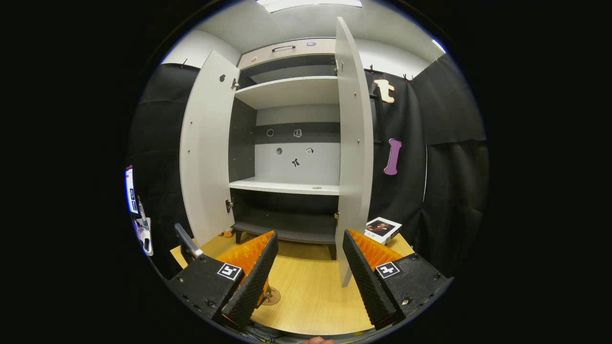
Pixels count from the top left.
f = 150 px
For this image, determine the depth of the spot at (320, 248). A rough figure will do. Tell me briefly.

It's roughly 529 millimeters from the lens.

What's the range from the camera to the spot at (424, 165)? A rough figure will do. Tell me briefly.

779 millimeters or so.

How much distance separates the camera from the spot at (405, 232)? A rough figure will do. Tell me briefly.

Its depth is about 905 millimeters.

From the camera's point of view, which is nearer: the spot at (385, 109) or the spot at (288, 93)? Tell me briefly.

The spot at (288, 93).

How far does the spot at (320, 248) sit from the spot at (288, 93)? A rough figure will do. Tell me briefly.

Around 772 millimeters, point to point.

Is the spot at (271, 126) set back farther from the camera than the spot at (192, 134)? Reply YES or NO.

YES

